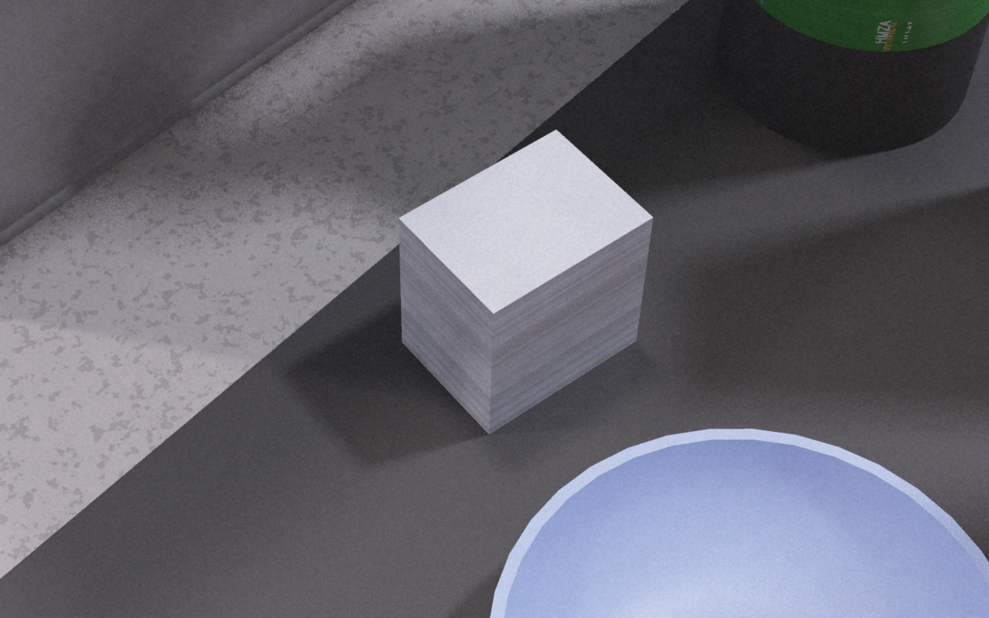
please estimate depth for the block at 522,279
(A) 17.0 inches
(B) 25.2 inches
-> (A) 17.0 inches
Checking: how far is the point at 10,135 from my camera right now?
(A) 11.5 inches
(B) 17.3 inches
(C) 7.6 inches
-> (B) 17.3 inches
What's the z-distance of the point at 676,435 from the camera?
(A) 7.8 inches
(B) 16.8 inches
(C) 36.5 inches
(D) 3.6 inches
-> (B) 16.8 inches
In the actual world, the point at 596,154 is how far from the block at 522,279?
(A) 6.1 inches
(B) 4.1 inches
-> (B) 4.1 inches
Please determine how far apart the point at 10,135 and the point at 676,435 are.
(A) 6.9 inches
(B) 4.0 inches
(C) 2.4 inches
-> (A) 6.9 inches
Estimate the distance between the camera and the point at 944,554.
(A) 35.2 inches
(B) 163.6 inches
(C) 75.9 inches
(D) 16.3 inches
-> (D) 16.3 inches
